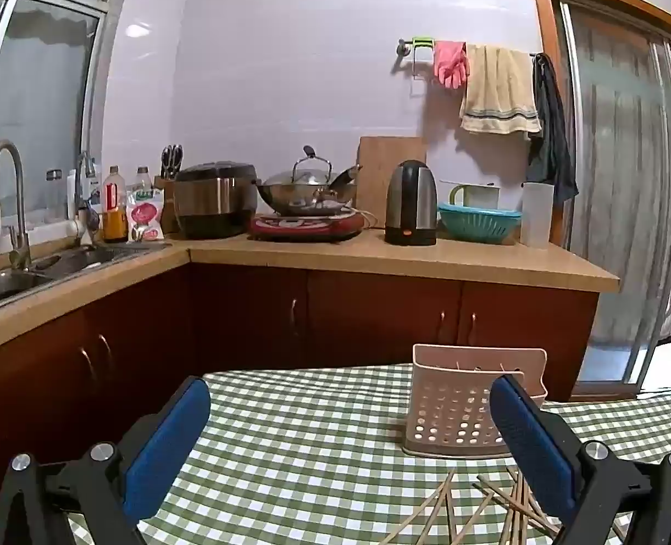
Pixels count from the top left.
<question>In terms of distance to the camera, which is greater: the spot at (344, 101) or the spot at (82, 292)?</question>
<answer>spot at (344, 101)</answer>
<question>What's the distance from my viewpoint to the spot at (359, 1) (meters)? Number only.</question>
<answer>1.091</answer>
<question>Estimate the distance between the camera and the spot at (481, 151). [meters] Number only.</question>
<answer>1.142</answer>
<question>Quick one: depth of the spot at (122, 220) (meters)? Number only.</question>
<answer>0.997</answer>
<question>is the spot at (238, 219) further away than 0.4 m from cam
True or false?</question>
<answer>true</answer>
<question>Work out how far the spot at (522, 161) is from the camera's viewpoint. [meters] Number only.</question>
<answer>1.106</answer>
